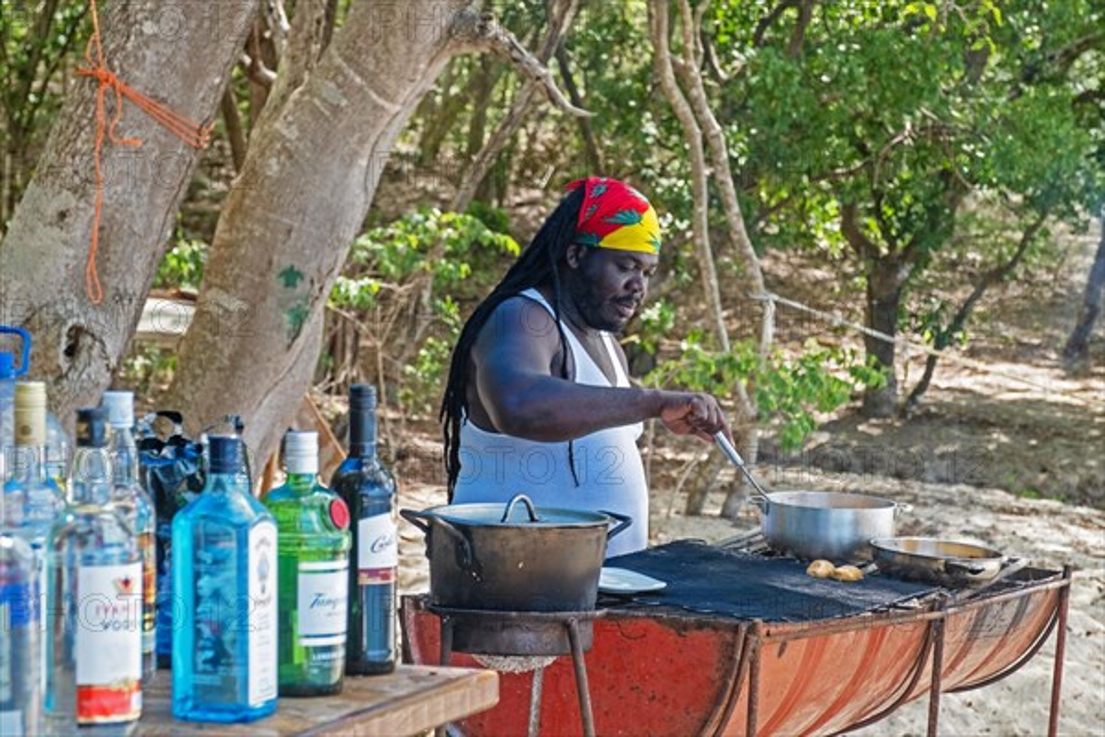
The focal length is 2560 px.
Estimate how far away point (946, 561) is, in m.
5.58
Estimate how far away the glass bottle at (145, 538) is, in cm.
318.8
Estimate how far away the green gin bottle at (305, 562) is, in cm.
315.2
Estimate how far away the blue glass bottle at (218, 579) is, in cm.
295.9
